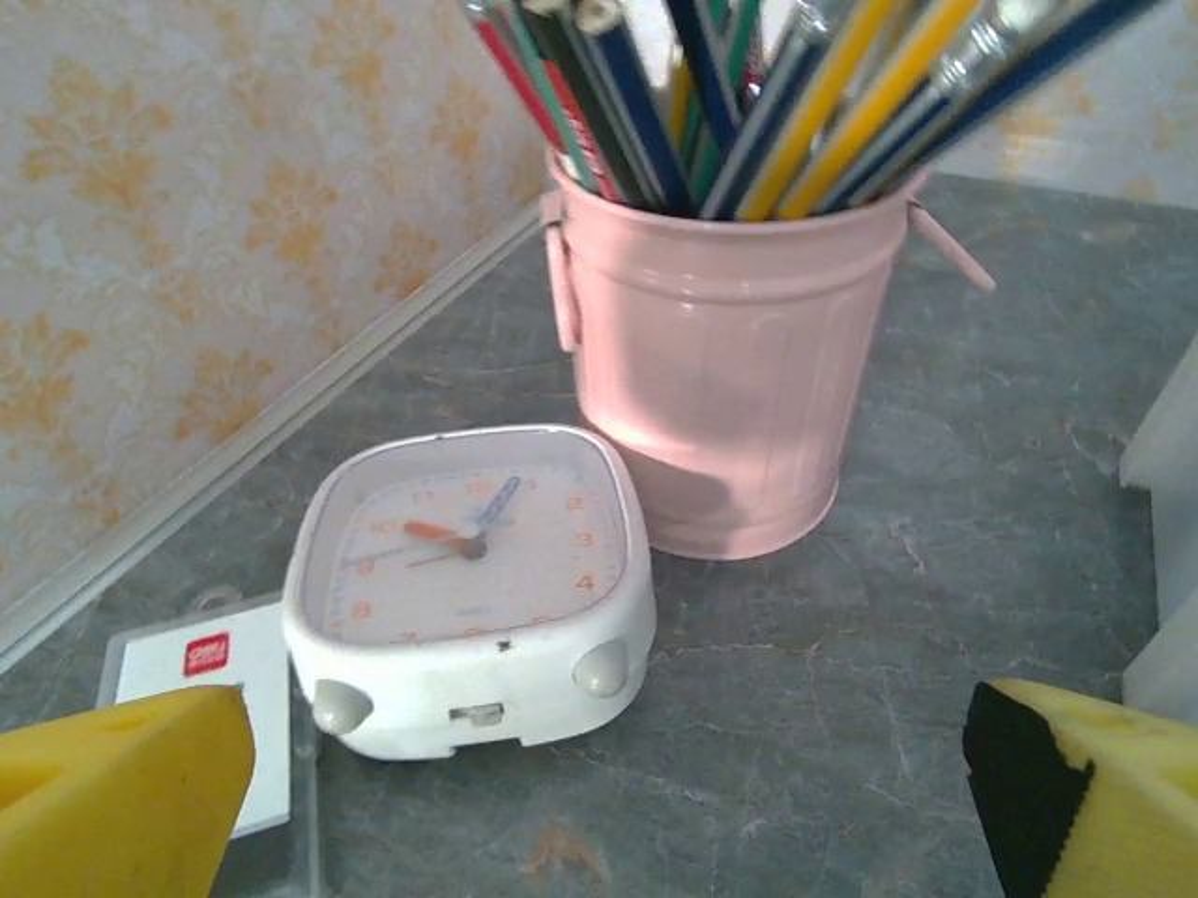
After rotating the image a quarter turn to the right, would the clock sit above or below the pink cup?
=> Above
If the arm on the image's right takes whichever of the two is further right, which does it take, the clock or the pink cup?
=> The pink cup
